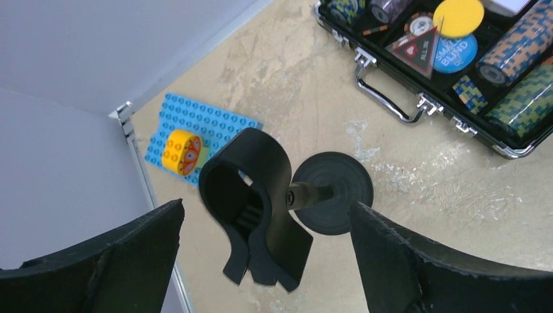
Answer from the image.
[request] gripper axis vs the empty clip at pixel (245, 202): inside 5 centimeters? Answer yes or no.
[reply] Yes.
